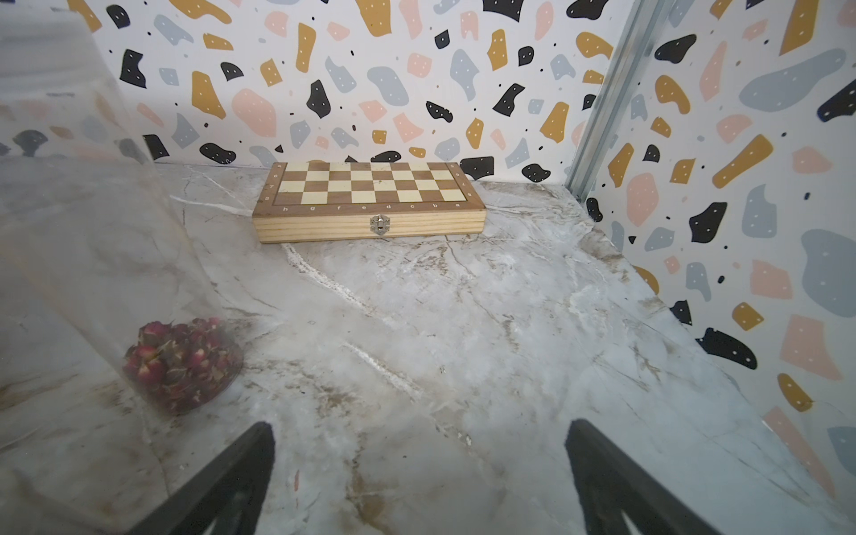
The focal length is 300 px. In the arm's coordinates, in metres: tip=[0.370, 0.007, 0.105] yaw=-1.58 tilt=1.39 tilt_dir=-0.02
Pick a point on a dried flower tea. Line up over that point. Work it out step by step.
Dried flower tea: pixel (183, 363)
Going straight down, the gripper lands at: (409, 529)
Offset right in the image ≈ -0.129 m
Offset up in the image ≈ 0.054 m
Image right, in the arm's axes = (cos(yaw), sin(yaw)) = (cos(-1.58), sin(-1.58)) = (-0.009, -1.000)
Image up, in the arm's axes = (-sin(yaw), cos(yaw)) = (1.000, -0.009)
Move = offset right × image right + offset up × image up = -0.129 × (-0.009, -1.000) + 0.054 × (1.000, -0.009) = (0.055, 0.129) m
Goal = tip + move = (0.370, 0.007) + (0.055, 0.129) = (0.425, 0.136) m
Length of the move = √(0.055² + 0.129²) = 0.140 m
Lined up before the move (within 0.02 m)? 0.140 ≥ 0.02, so no
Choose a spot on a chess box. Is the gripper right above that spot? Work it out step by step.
Chess box: pixel (370, 199)
Going straight down, the gripper lands at: (409, 529)
Offset right in the image ≈ -0.055 m
Offset up in the image ≈ 0.253 m
Image right, in the arm's axes = (cos(yaw), sin(yaw)) = (cos(-1.58), sin(-1.58)) = (-0.009, -1.000)
Image up, in the arm's axes = (-sin(yaw), cos(yaw)) = (1.000, -0.009)
Move = offset right × image right + offset up × image up = -0.055 × (-0.009, -1.000) + 0.253 × (1.000, -0.009) = (0.253, 0.053) m
Goal = tip + move = (0.370, 0.007) + (0.253, 0.053) = (0.623, 0.060) m
Length of the move = √(0.253² + 0.053²) = 0.258 m
Lined up (within 0.02 m)? 0.258 ≥ 0.02, so no
